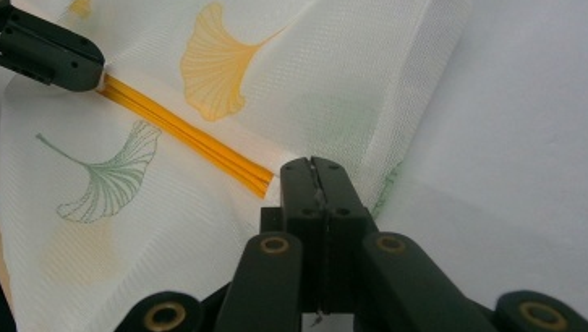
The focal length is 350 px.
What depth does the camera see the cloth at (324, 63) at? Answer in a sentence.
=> I'd estimate 11.2 centimetres.
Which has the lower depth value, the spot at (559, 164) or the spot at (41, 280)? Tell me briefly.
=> The spot at (559, 164).
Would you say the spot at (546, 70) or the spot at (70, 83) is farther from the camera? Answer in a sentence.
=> The spot at (70, 83) is further.
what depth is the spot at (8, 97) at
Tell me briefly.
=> Roughly 21.3 centimetres.
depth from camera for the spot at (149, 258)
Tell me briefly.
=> Roughly 11.4 centimetres.
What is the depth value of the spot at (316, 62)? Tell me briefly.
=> 11.5 centimetres or so.
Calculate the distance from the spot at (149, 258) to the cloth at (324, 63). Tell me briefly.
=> Estimated: 8.5 centimetres.
